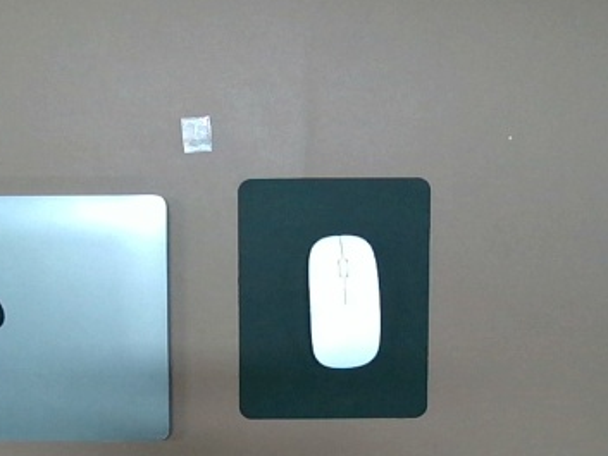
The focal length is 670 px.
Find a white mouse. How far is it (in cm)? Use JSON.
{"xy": [343, 272], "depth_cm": 56.8}
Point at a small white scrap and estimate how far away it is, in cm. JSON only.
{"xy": [193, 126], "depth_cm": 56.1}
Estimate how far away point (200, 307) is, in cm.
57.3
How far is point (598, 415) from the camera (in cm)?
57.7
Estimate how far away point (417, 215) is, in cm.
56.4
